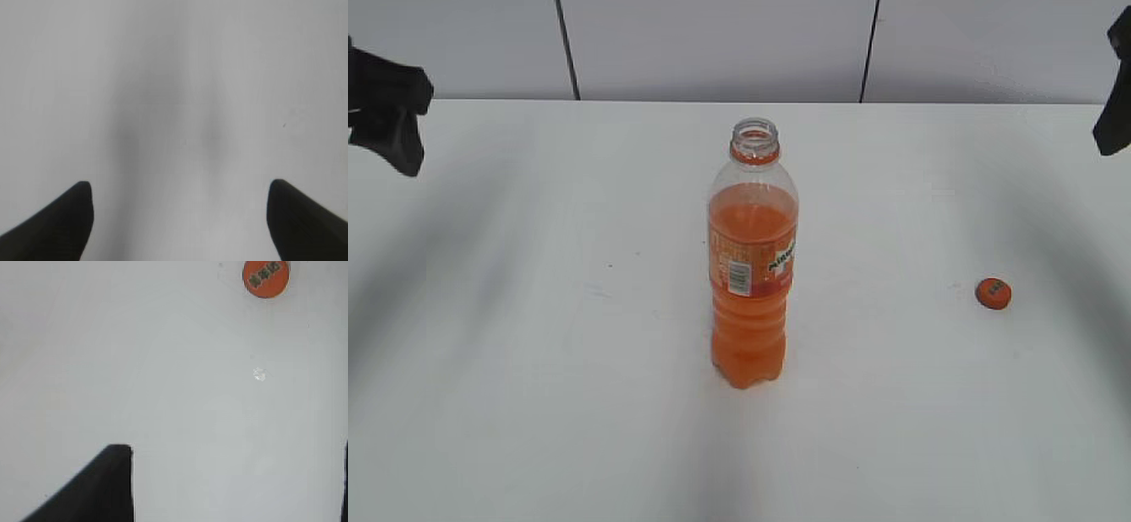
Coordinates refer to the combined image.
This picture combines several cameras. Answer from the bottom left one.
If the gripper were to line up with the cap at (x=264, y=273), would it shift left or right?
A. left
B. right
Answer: B. right
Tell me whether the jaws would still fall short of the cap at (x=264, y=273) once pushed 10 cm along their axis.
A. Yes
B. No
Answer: A. Yes
